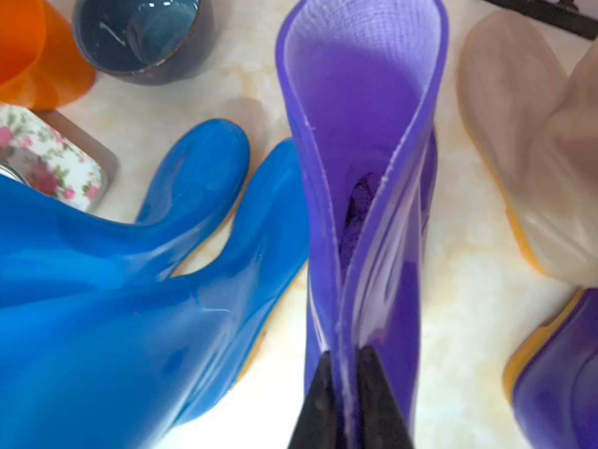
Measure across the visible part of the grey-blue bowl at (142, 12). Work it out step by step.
Actual size ≈ 14.8 cm
Edge pixels: (73, 25), (210, 5)
Apparent size = √((210 − 73)² + (25 − 5)²) = 138 px
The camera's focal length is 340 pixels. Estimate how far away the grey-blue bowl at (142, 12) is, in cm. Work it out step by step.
Depth = focal length × actual size ÷ apparent size = 340 × 14.8 ÷ 138 = 36.5 cm
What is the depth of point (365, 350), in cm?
7.8
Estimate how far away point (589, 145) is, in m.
0.176
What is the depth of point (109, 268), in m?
0.261
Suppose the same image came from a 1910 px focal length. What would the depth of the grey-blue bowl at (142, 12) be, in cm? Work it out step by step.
Depth = focal length × actual size ÷ apparent size = 1910 × 14.8 ÷ 138 = 204.8 cm
